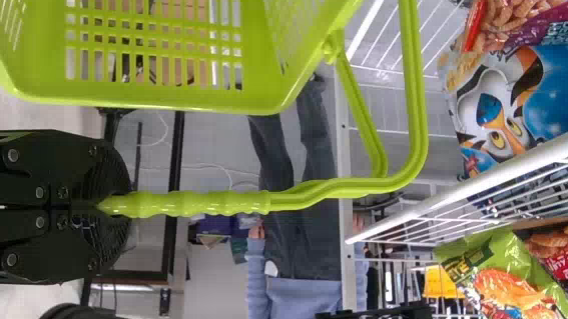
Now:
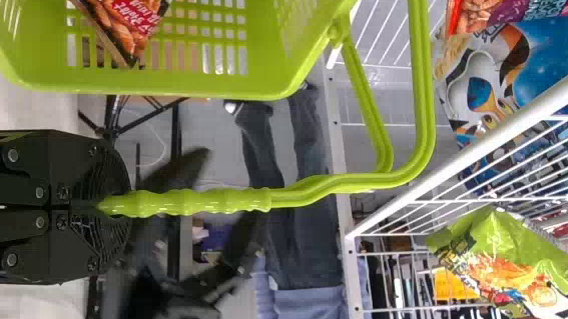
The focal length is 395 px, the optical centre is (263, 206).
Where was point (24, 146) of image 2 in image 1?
on the gripper
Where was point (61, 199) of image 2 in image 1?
on the gripper
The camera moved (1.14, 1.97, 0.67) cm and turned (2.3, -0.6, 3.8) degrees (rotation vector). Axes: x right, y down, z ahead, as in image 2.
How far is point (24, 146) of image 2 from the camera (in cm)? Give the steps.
Match in image 1: it moves with the camera, so can't triangulate
Estimated depth ≈ 11.8 cm
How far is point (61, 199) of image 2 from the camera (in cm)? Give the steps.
Match in image 1: it moves with the camera, so can't triangulate
Estimated depth ≈ 13.1 cm
